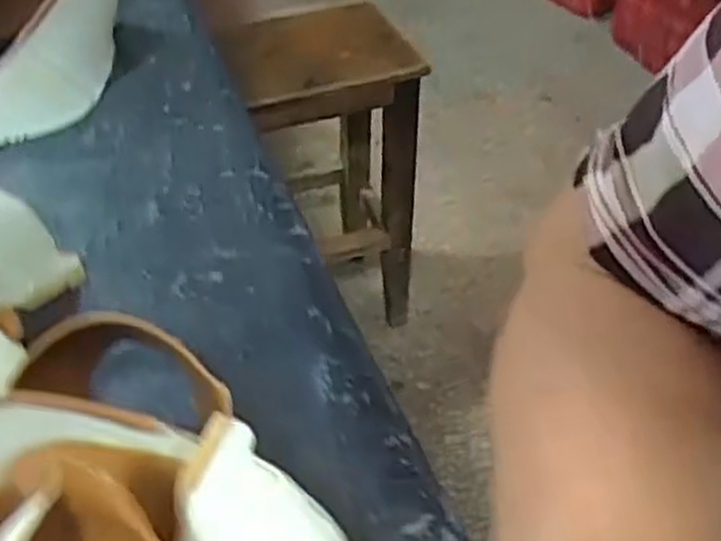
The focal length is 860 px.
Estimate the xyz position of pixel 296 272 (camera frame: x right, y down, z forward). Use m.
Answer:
(-0.033, 0.001, 0.438)

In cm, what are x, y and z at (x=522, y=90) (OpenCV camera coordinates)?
(29.4, -33.1, 159.6)

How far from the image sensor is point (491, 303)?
4.562ft

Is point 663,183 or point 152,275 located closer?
point 663,183

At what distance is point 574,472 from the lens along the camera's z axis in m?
0.233

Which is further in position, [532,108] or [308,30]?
[532,108]

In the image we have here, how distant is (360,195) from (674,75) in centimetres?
98.1

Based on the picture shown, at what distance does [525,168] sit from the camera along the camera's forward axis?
1.518 meters

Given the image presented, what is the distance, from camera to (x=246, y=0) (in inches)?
64.50

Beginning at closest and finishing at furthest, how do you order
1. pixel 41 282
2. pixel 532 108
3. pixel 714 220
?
pixel 714 220, pixel 41 282, pixel 532 108

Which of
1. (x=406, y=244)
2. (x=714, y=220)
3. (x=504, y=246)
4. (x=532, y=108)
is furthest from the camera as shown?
(x=532, y=108)

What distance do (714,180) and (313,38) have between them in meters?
0.779

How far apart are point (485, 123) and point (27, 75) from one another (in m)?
1.143

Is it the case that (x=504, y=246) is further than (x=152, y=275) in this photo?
Yes

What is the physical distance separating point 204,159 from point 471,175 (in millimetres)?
1046

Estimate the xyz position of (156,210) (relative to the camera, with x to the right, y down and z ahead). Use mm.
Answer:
(-116, -34, 478)

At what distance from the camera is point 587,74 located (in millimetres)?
1645

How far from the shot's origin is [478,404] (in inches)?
50.36

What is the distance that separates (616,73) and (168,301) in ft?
4.619

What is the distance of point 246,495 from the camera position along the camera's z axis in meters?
0.255

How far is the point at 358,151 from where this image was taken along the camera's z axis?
120.1cm

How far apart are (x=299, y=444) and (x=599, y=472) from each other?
6.56 inches

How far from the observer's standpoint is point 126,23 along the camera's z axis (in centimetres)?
59.5
